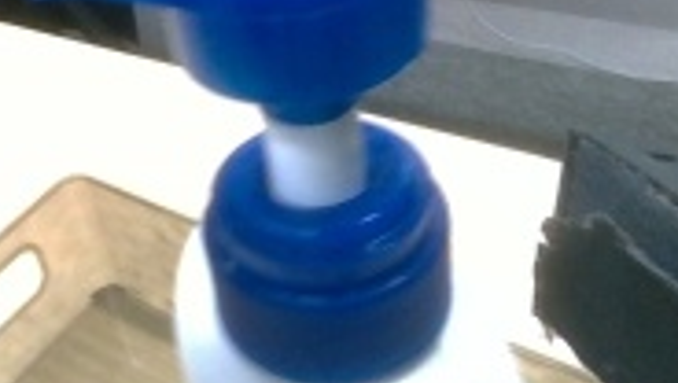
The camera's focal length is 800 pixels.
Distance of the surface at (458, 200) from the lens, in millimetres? Its depth is about 456mm.
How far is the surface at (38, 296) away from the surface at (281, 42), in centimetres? Looks like 32.6cm.
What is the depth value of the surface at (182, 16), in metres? About 0.091m from the camera.
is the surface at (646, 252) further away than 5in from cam No
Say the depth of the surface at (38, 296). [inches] Looks like 14.8in.
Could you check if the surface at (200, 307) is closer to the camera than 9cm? No
